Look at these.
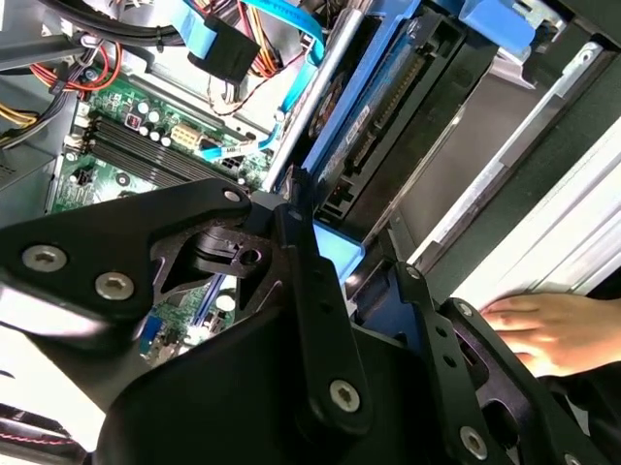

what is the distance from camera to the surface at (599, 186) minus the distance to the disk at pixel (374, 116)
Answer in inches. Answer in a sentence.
With the disk at pixel (374, 116) set to zero depth, the surface at (599, 186) sits at 8.5 inches.
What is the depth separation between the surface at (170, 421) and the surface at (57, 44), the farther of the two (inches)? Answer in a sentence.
The depth of the surface at (57, 44) exceeds that of the surface at (170, 421) by 7.1 inches.
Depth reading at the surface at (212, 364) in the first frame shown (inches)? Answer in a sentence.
The surface at (212, 364) in the first frame shown is at a depth of 2.6 inches.
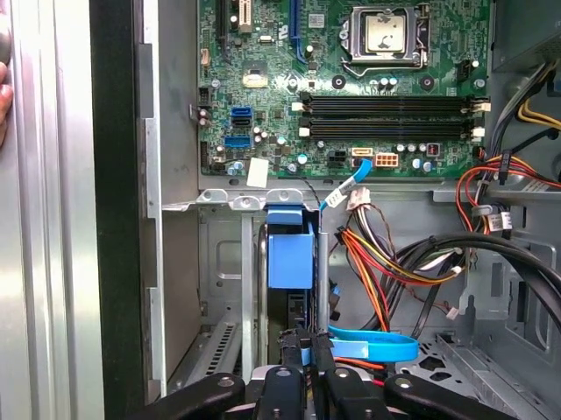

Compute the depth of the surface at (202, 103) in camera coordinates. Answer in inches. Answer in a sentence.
The distance from the camera to the surface at (202, 103) is 11.6 inches.
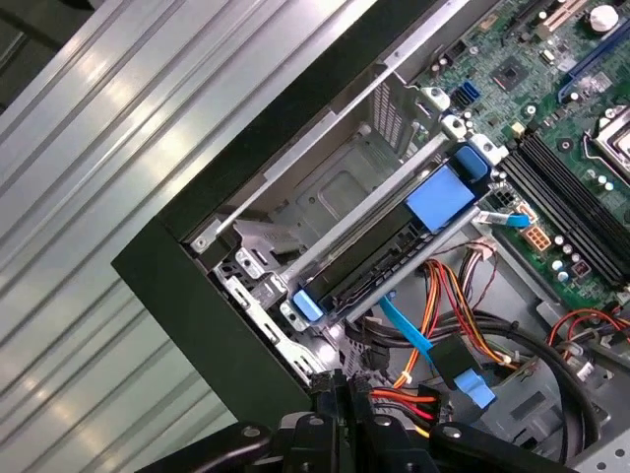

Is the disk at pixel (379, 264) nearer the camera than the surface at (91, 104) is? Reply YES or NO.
YES
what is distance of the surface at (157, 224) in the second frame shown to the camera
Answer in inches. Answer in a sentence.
In camera coordinates, the surface at (157, 224) in the second frame shown has a depth of 6.2 inches.
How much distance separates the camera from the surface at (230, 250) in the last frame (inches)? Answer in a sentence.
The surface at (230, 250) in the last frame sits 7.5 inches from the camera.
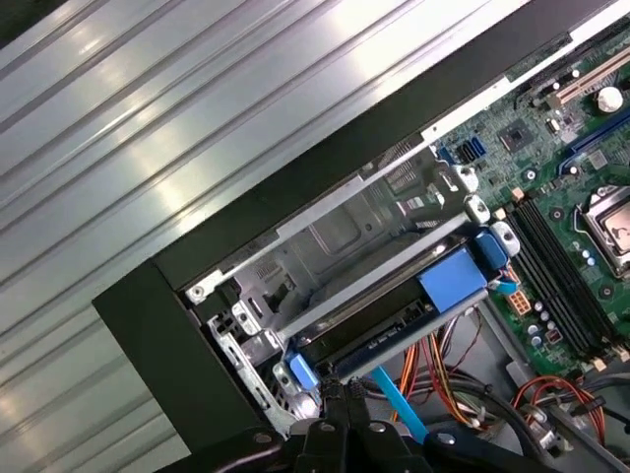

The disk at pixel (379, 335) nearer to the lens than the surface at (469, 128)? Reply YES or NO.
YES
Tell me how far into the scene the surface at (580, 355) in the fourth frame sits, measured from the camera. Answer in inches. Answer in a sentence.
The surface at (580, 355) in the fourth frame sits 12.4 inches from the camera.
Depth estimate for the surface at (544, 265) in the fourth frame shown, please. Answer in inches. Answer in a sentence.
The camera sees the surface at (544, 265) in the fourth frame shown at a depth of 12.3 inches.
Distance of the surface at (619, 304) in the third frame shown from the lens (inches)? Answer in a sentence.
The surface at (619, 304) in the third frame shown is at a depth of 11.9 inches.
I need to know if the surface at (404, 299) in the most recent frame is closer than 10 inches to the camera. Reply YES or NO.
YES
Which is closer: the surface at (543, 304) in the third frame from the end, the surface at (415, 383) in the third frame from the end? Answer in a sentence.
Of the surface at (415, 383) in the third frame from the end and the surface at (543, 304) in the third frame from the end, the one nearer the lens is the surface at (415, 383) in the third frame from the end.
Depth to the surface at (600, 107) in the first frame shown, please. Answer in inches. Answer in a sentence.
Judging by eye, the surface at (600, 107) in the first frame shown is 5.6 inches from the camera.
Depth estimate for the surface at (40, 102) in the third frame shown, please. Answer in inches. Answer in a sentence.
The camera is separated from the surface at (40, 102) in the third frame shown by 15.3 inches.
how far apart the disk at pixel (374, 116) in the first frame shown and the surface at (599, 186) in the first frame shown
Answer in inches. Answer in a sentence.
The direct distance between the disk at pixel (374, 116) in the first frame shown and the surface at (599, 186) in the first frame shown works out to 12.7 inches.
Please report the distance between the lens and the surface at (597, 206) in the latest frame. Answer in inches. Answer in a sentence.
Seen from the camera, the surface at (597, 206) in the latest frame lies at a depth of 12.2 inches.
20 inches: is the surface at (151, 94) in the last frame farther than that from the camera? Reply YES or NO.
NO
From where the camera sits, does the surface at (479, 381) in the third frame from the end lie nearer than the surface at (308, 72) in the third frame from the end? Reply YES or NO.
YES
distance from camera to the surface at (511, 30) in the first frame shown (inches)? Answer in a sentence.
Looking through the camera, the surface at (511, 30) in the first frame shown is about 4.2 inches away.
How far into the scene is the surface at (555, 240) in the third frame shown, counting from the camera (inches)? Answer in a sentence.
The distance between the lens and the surface at (555, 240) in the third frame shown is 11.8 inches.
